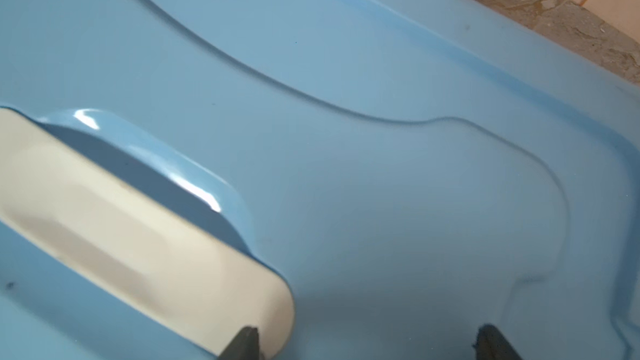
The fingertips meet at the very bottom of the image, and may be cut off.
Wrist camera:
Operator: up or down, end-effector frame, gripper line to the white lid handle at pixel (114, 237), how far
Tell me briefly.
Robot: Looks like 2.0 cm up.
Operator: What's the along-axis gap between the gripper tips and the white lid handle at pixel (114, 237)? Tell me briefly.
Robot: 1.7 cm along the approach axis.
